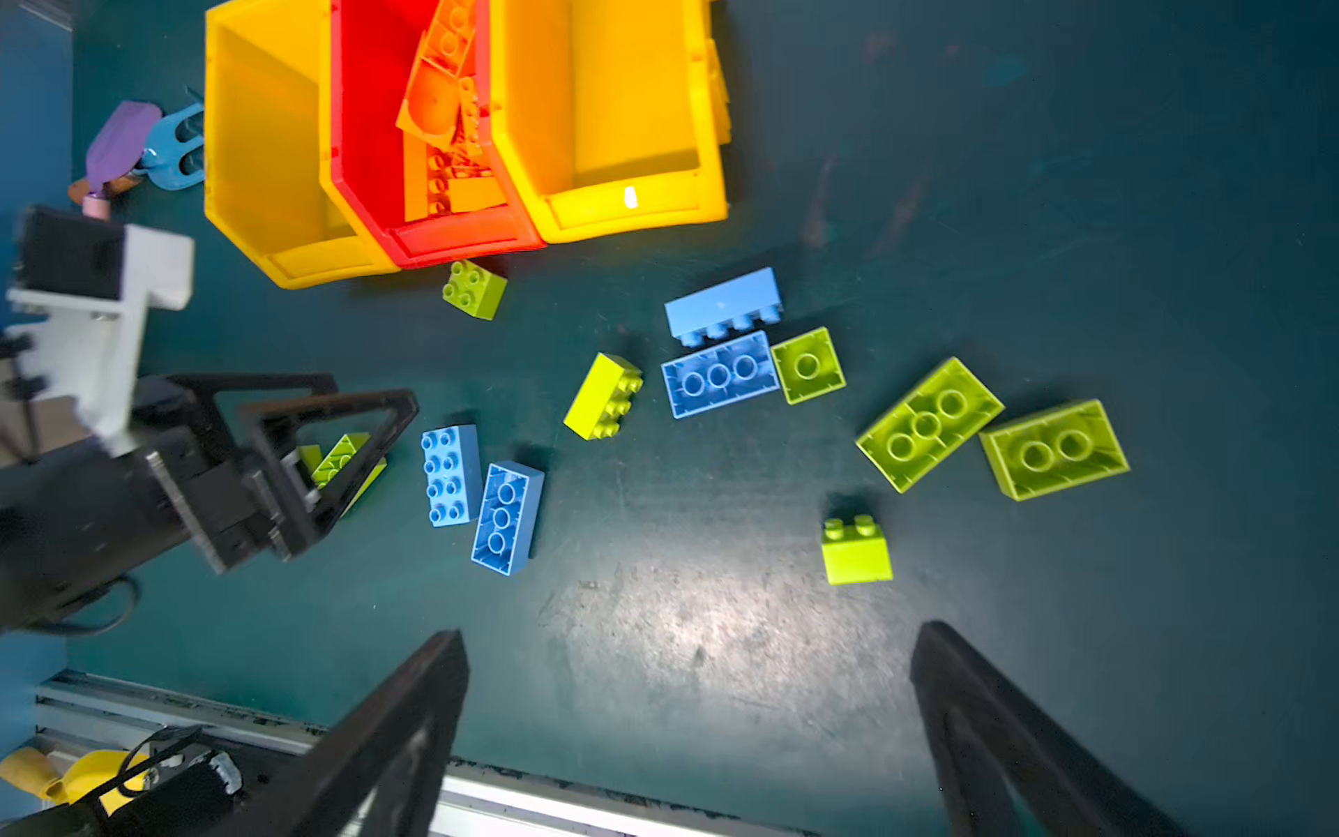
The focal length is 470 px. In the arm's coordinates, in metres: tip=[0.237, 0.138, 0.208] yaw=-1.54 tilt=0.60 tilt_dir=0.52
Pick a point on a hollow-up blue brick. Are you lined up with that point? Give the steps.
Hollow-up blue brick: pixel (741, 300)
Spot straight below the gripper: (769, 496)
Error right in the picture ~ -0.011 m
Error up in the picture ~ 0.105 m
Picture right, in the arm's axes = (cos(yaw), sin(yaw)) = (cos(-1.54), sin(-1.54)) = (0.031, -1.000)
Picture up, in the arm's axes = (-sin(yaw), cos(yaw)) = (1.000, 0.031)
Move = error right * picture right + error up * picture up = -0.011 * (0.031, -1.000) + 0.105 * (1.000, 0.031) = (0.105, 0.014) m
Goal = tip + move = (0.237, 0.138) + (0.105, 0.014) = (0.342, 0.152) m
Length of the move = sqrt(0.105**2 + 0.014**2) = 0.106 m
Lined up (within 0.02 m)? 0.106 >= 0.02, so no
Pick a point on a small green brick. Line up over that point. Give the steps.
Small green brick: pixel (1057, 448)
Spot straight below the gripper: (769, 496)
Error right in the picture ~ 0.138 m
Error up in the picture ~ 0.030 m
Picture right, in the arm's axes = (cos(yaw), sin(yaw)) = (cos(-1.54), sin(-1.54)) = (0.031, -1.000)
Picture up, in the arm's axes = (-sin(yaw), cos(yaw)) = (1.000, 0.031)
Move = error right * picture right + error up * picture up = 0.138 * (0.031, -1.000) + 0.030 * (1.000, 0.031) = (0.034, -0.137) m
Goal = tip + move = (0.237, 0.138) + (0.034, -0.137) = (0.271, 0.001) m
Length of the move = sqrt(0.034**2 + (-0.137)**2) = 0.141 m
Already lined up (within 0.02 m)? 0.141 >= 0.02, so no
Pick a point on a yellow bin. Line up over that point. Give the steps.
Yellow bin: pixel (611, 117)
Spot straight below the gripper: (769, 496)
Error right in the picture ~ -0.102 m
Error up in the picture ~ 0.235 m
Picture right, in the arm's axes = (cos(yaw), sin(yaw)) = (cos(-1.54), sin(-1.54)) = (0.031, -1.000)
Picture up, in the arm's axes = (-sin(yaw), cos(yaw)) = (1.000, 0.031)
Move = error right * picture right + error up * picture up = -0.102 * (0.031, -1.000) + 0.235 * (1.000, 0.031) = (0.232, 0.109) m
Goal = tip + move = (0.237, 0.138) + (0.232, 0.109) = (0.469, 0.247) m
Length of the move = sqrt(0.232**2 + 0.109**2) = 0.256 m
Already lined up (within 0.02 m)? 0.256 >= 0.02, so no
